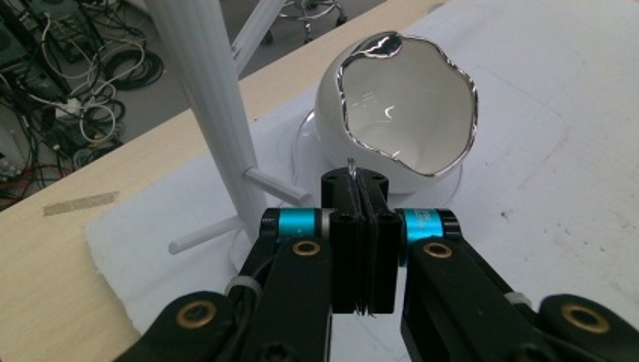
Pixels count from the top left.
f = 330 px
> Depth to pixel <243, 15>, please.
I'd estimate 1.551 meters.
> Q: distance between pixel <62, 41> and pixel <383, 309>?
1.651 meters or so.
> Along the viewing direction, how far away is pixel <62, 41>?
1.256 meters.
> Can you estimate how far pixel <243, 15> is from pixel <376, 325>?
~1.632 meters
